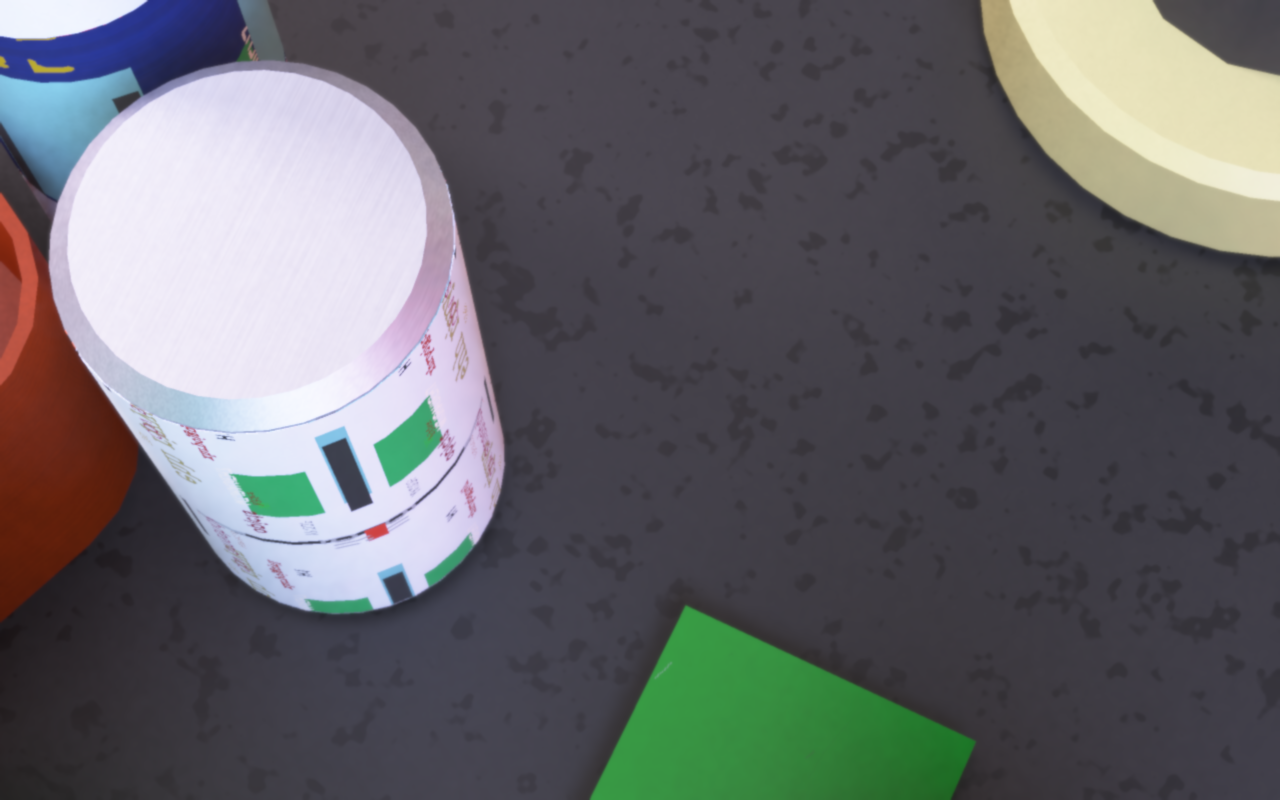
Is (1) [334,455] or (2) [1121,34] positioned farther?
(2) [1121,34]

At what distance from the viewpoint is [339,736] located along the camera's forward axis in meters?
0.460

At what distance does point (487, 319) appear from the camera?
490 millimetres

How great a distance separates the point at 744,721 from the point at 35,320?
15.8 cm

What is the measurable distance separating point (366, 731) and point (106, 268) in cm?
13.5

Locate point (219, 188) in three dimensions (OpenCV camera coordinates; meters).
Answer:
(-0.068, -0.034, 0.367)

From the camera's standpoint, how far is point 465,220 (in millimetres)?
498

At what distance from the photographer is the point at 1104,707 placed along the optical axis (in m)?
0.459

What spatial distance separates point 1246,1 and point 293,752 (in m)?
0.243

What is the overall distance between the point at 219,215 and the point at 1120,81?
0.655ft

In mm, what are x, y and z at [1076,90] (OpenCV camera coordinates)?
(91, -64, 471)

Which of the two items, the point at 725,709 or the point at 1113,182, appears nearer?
the point at 725,709

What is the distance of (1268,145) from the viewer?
463mm

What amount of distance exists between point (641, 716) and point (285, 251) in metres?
0.136

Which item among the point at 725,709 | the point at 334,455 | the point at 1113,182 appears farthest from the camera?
the point at 1113,182

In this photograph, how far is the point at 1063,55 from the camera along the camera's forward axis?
1.546 ft

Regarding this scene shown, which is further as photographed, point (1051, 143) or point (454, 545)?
point (1051, 143)

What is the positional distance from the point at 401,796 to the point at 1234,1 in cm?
23.0

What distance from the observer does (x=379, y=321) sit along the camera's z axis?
1.177 feet

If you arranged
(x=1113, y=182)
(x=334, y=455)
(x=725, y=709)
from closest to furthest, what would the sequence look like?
1. (x=334, y=455)
2. (x=725, y=709)
3. (x=1113, y=182)

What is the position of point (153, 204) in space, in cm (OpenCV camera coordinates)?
(-7.9, -3.2, 36.6)

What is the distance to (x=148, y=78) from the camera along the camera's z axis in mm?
407

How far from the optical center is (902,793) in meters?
0.445
